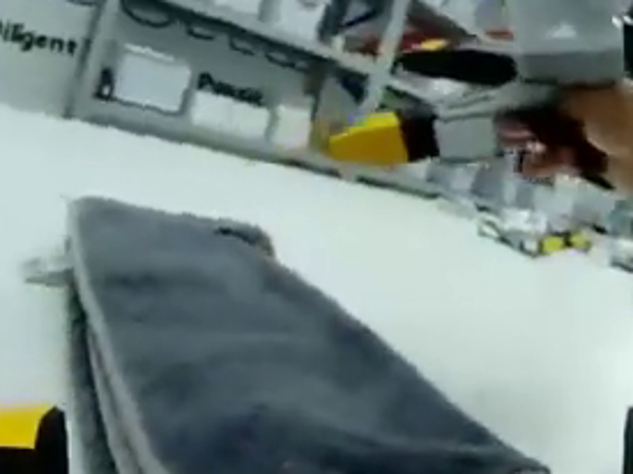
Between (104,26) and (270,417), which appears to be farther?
(104,26)

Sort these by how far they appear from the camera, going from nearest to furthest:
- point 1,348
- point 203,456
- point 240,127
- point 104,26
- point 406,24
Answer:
point 203,456 < point 1,348 < point 104,26 < point 240,127 < point 406,24

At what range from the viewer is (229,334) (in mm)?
253

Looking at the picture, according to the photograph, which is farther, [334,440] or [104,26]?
[104,26]

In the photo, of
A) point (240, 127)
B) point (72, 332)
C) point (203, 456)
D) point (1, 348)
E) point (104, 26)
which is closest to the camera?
point (203, 456)

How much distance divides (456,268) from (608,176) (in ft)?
1.510

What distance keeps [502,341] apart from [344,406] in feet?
0.932

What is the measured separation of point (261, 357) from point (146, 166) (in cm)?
57.2

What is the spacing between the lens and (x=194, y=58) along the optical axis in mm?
2517

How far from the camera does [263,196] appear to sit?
2.603 feet

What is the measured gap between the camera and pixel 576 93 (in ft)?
0.805

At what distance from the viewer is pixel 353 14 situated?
2875 millimetres

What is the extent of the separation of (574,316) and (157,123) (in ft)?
6.816

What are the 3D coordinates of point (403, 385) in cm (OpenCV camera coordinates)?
(4.6, 8.1, 25.3)

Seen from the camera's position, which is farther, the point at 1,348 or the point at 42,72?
the point at 42,72

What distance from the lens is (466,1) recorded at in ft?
9.375

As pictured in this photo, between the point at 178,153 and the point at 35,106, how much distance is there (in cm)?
174.7

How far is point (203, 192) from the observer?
2.245 ft

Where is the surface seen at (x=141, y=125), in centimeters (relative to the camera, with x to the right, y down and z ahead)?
(-87.3, -54.1, 227.9)

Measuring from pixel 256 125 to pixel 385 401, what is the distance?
2.443 meters

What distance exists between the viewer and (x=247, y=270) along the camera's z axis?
13.57 inches

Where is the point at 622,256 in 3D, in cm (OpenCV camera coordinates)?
(99.5, 8.2, 137.5)

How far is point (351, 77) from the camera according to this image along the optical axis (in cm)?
303.6
